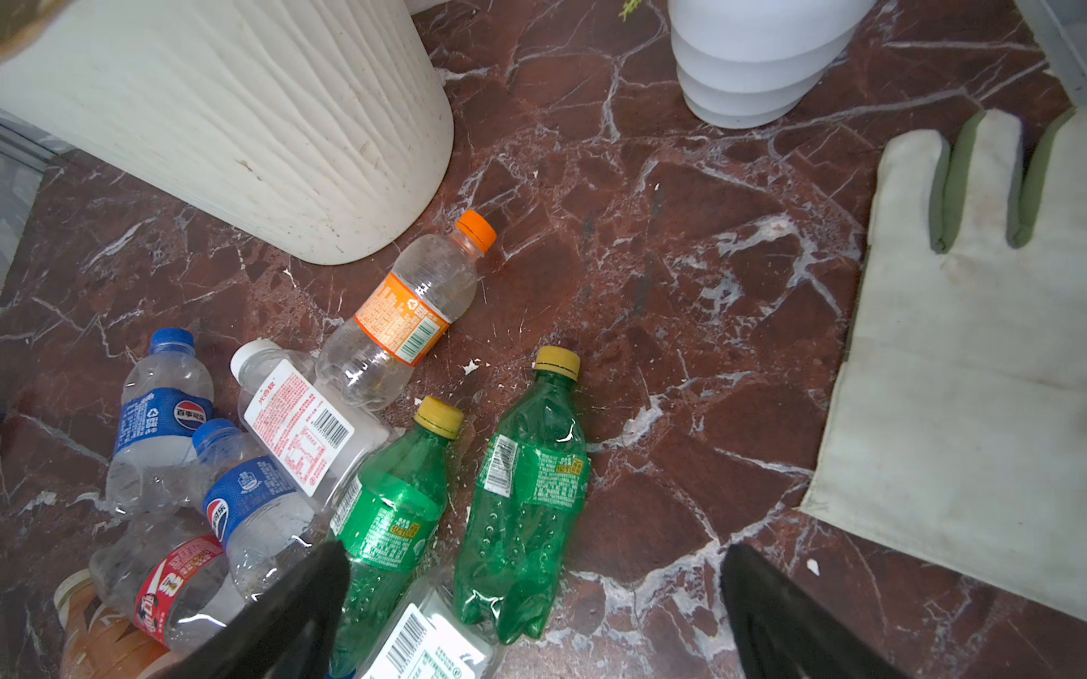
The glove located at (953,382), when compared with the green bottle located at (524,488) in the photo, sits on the right.
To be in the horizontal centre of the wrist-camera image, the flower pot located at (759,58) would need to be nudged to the left.
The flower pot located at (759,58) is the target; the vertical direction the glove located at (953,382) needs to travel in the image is up.
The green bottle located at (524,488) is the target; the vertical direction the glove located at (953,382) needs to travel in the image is down.
